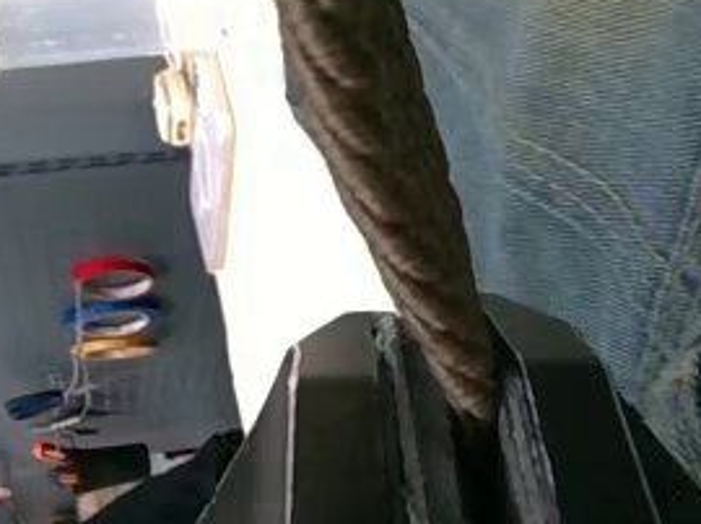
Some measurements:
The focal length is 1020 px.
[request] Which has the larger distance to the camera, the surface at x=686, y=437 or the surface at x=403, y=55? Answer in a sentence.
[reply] It would be the surface at x=686, y=437.
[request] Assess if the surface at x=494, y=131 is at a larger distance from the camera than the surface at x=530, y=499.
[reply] yes
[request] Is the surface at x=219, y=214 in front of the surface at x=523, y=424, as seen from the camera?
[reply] no
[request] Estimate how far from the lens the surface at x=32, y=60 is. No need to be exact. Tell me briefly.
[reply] Close to 63 cm.
